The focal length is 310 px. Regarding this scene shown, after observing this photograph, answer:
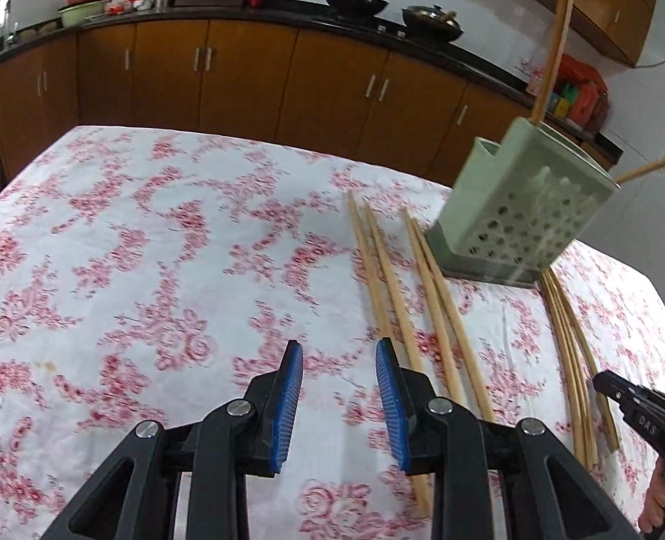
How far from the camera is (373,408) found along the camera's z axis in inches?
6.20

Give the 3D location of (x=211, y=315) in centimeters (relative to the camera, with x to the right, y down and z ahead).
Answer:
(-7.1, 2.6, 17.1)

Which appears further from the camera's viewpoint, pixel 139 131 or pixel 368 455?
pixel 139 131

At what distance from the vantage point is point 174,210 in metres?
0.222

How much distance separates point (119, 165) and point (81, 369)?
216 millimetres

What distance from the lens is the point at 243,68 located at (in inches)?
42.08

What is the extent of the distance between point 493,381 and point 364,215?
0.177 metres

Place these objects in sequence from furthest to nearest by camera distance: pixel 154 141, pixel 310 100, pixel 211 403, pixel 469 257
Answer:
pixel 310 100 > pixel 154 141 > pixel 469 257 > pixel 211 403

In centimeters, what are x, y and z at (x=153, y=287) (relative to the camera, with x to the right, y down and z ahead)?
(-11.2, 1.1, 17.1)

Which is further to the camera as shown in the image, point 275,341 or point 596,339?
point 596,339

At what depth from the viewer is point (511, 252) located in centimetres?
23.6

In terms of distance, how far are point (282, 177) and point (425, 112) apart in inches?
47.94

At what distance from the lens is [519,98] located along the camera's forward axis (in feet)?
3.652

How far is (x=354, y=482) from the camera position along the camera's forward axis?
126 millimetres

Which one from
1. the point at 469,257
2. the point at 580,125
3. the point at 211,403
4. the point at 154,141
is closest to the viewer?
the point at 211,403

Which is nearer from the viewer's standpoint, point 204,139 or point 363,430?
point 363,430

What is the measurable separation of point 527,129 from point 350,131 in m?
1.275

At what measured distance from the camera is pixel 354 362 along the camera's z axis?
175 millimetres

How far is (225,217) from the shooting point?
231 mm

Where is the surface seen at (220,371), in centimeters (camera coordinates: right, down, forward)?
(-5.9, 5.3, 15.0)

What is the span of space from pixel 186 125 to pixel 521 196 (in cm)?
148.1

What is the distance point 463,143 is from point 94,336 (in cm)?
155.3

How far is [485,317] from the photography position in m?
0.228
